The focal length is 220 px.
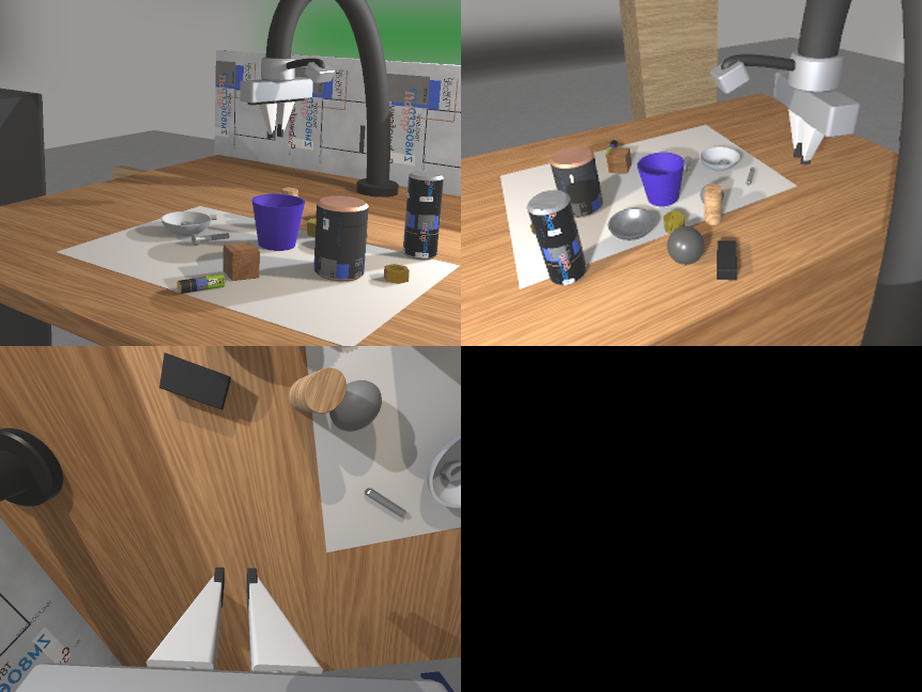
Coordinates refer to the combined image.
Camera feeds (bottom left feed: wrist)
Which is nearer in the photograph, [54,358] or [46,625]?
[54,358]

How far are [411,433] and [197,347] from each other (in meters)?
0.236

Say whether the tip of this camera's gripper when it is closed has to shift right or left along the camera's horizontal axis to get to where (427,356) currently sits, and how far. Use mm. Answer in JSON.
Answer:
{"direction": "right", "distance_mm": 179}

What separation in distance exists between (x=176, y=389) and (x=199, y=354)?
0.138 feet

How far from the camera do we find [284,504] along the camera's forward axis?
281 millimetres

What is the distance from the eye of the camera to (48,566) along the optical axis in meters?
0.346

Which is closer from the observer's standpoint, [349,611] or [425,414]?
[425,414]

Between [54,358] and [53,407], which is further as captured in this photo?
[53,407]

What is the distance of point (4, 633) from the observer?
0.285 m

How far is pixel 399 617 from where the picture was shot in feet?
1.192

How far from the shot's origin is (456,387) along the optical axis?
0.216 m

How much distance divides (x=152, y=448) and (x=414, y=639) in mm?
518

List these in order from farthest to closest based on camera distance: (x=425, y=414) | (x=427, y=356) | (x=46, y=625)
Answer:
(x=46, y=625), (x=425, y=414), (x=427, y=356)

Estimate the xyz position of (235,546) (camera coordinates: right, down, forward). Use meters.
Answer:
(0.007, 0.039, 0.313)

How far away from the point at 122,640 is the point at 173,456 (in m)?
0.371

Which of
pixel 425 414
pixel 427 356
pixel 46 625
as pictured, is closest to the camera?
pixel 427 356

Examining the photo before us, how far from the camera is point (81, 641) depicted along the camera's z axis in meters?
0.386

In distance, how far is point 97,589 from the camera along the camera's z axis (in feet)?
1.196

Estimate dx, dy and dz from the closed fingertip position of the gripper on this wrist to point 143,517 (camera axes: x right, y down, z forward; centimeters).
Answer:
(-12.0, -4.1, 14.0)

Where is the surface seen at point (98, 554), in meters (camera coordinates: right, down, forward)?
(-0.196, 0.053, 0.331)

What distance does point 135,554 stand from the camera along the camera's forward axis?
0.328 m

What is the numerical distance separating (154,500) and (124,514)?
4.8 cm

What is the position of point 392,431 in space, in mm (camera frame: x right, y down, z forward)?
(172, -93, 237)

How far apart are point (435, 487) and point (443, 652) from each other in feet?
1.129

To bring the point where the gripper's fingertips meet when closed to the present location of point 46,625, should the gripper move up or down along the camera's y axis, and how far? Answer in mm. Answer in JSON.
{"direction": "down", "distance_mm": 121}

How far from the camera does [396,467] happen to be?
0.253 metres

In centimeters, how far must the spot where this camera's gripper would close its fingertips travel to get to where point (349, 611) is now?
29.9
